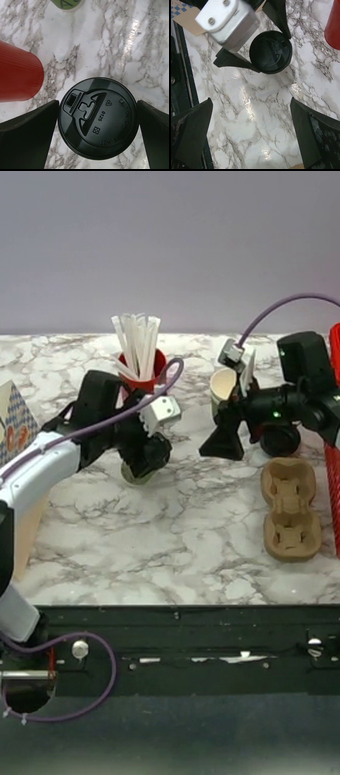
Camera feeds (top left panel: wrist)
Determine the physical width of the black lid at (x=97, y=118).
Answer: 7.8 centimetres
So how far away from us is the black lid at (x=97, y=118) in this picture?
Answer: 13.4 centimetres
